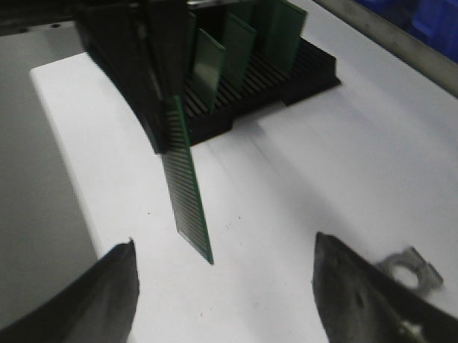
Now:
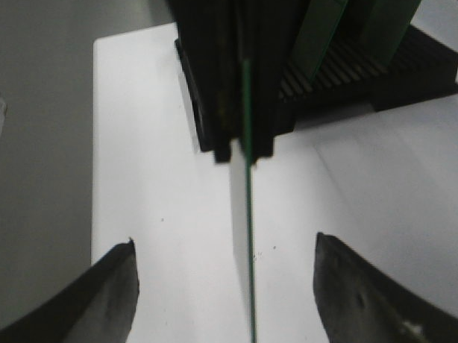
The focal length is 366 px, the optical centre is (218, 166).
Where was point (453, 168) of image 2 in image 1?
[344, 140]
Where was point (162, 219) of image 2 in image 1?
[148, 215]
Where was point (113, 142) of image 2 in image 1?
[84, 161]
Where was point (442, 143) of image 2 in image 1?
[335, 123]
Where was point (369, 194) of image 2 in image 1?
[295, 168]
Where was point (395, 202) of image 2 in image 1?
[312, 170]
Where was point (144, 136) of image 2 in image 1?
[110, 151]
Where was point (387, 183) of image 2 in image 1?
[304, 157]
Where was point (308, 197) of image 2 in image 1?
[254, 177]
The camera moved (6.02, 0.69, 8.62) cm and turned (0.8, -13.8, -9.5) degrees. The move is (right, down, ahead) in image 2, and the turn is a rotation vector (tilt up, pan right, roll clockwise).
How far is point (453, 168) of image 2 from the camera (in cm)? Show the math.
In image 1: (344, 140)
Lens distortion: small
Without the rotation = (344, 140) rotated by (-0.8, 13.8, 9.5) degrees = (456, 174)
Shift in y = 174 - 168 = 6 px, too small to triangulate
Depth ≈ 31.8 cm
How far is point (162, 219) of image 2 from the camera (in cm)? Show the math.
In image 1: (148, 215)
Lens distortion: small
Without the rotation = (148, 215) rotated by (-0.8, 13.8, 9.5) degrees = (229, 214)
Shift in x = 229 - 162 = 67 px
Pixels from centre = 229 - 218 = 11 px
Depth = (focal length · move right - pixels from centre · move ahead) / shift = (366 · 6.02 - 11 · 8.62) / 67 = (2203.32 - 94.82) / 67 = 2108.5 / 67 = 31.5 cm
